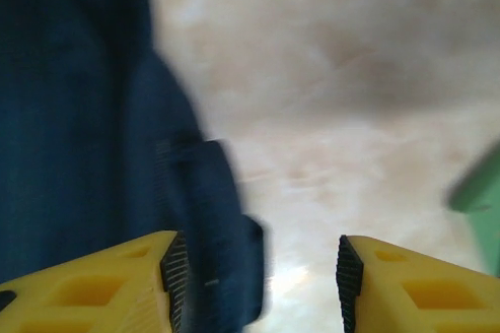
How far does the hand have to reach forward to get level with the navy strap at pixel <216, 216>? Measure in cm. 6.0 centimetres
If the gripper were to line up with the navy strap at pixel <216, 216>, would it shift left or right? Left
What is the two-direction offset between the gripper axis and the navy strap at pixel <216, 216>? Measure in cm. Left: 1.9 centimetres, down: 4.2 centimetres
